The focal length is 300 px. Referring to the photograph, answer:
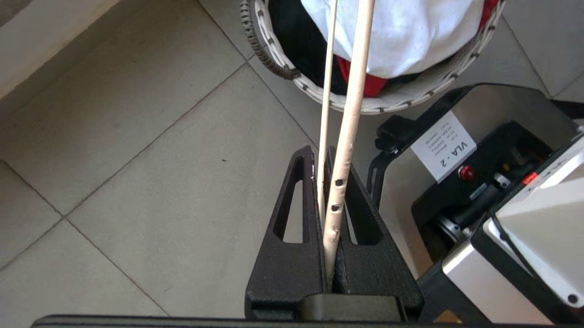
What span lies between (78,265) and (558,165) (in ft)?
3.46

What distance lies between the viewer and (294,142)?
79.2 cm

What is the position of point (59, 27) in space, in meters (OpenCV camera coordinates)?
(-0.458, -0.278, 0.578)

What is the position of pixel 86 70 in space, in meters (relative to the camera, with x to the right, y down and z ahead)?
(-0.503, -0.239, 0.719)

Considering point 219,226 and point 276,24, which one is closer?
point 276,24

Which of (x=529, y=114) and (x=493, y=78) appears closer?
(x=529, y=114)

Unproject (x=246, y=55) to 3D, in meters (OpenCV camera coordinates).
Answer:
(-0.116, -0.288, 0.752)

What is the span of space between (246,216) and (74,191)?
1.471 feet

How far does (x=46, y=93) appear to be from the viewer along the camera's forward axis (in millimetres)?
717

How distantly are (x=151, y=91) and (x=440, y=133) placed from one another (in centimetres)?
67.3

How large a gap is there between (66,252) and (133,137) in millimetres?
364

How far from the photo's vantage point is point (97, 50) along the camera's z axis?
71.4 cm

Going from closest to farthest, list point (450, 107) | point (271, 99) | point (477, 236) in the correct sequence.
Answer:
point (477, 236) → point (450, 107) → point (271, 99)

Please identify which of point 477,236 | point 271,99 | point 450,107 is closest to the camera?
point 477,236

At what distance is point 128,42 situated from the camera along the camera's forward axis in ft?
2.36

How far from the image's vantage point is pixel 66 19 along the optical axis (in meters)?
0.57

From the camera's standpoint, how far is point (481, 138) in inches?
22.89

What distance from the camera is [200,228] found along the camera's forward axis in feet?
2.65

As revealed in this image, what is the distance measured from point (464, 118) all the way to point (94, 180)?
87.6 centimetres

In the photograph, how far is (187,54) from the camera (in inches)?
29.03

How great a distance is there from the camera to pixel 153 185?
77.9 cm

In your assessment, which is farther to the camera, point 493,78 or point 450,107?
point 493,78

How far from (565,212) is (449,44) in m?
0.26
